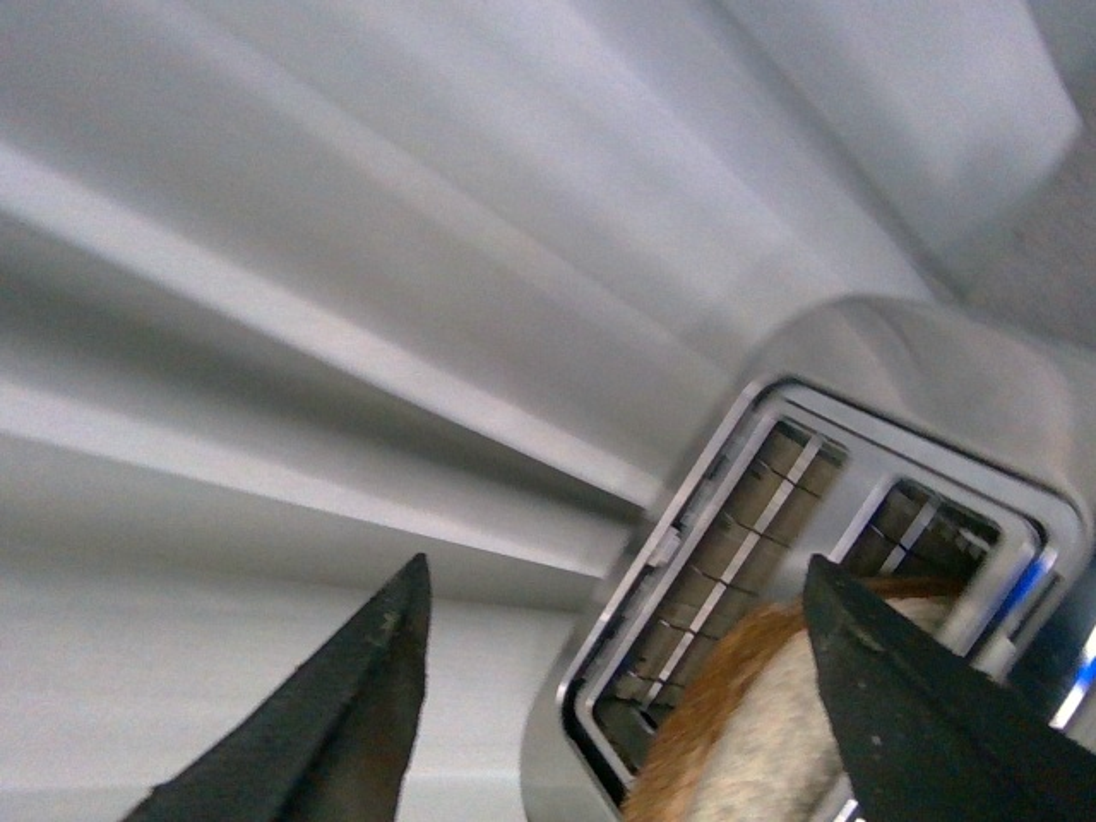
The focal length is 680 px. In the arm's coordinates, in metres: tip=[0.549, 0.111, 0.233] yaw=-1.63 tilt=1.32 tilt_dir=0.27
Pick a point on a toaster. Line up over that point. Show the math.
Toaster: at (822, 512)
Spot straight below the gripper: (1001, 716)
Gap right in the picture ≈ -0.030 m
Gap up in the picture ≈ 0.069 m
Picture right, in the arm's axes = (cos(yaw), sin(yaw)) = (cos(-1.63), sin(-1.63)) = (-0.059, -0.998)
Picture up, in the arm's axes = (-sin(yaw), cos(yaw)) = (0.998, -0.059)
Move = gap right × picture right + gap up × picture up = -0.030 × (-0.059, -0.998) + 0.069 × (0.998, -0.059) = (0.071, 0.026) m
Goal = tip + move = (0.549, 0.111) + (0.071, 0.026) = (0.620, 0.137) m
Distance to move = √(0.071² + 0.026²) = 0.076 m
Lined up to begin with (within 0.02 m)? 0.076 ≥ 0.02, so no
